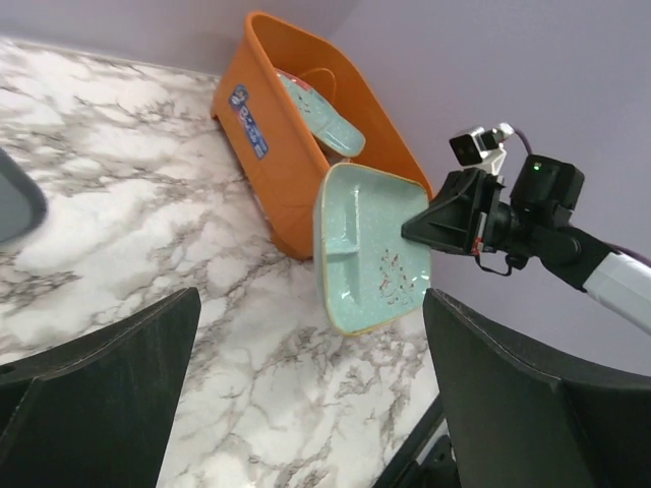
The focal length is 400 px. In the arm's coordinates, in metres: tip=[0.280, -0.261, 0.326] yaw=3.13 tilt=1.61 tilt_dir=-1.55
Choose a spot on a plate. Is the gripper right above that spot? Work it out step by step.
Plate: pixel (371, 271)
Where the gripper would land: (83, 470)
Error right in the picture: about 0.137 m
Error up in the picture: about 0.147 m
Picture right, in the arm's axes = (cos(yaw), sin(yaw)) = (cos(3.13), sin(3.13)) = (-1.000, 0.012)
Picture up, in the arm's axes = (-sin(yaw), cos(yaw)) = (-0.012, -1.000)
Move = error right * picture right + error up * picture up = 0.137 * (-1.000, 0.012) + 0.147 * (-0.012, -1.000) = (-0.139, -0.145) m
New position = tip + move = (0.280, -0.261) + (-0.139, -0.145) = (0.141, -0.406) m
Length of the move = sqrt((-0.139)^2 + (-0.145)^2) = 0.201 m
Lined up (within 0.02 m)? 0.201 >= 0.02, so no
